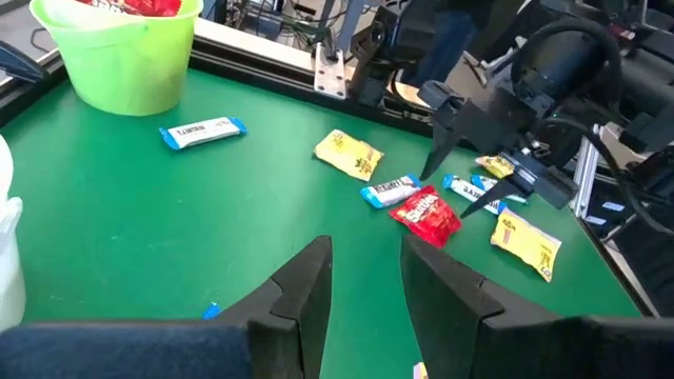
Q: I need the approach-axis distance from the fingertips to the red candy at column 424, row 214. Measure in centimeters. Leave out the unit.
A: 26.9
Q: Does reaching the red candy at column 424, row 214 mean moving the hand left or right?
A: right
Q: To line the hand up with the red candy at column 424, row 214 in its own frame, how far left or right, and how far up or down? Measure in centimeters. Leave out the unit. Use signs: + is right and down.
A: (8.9, 10.4)
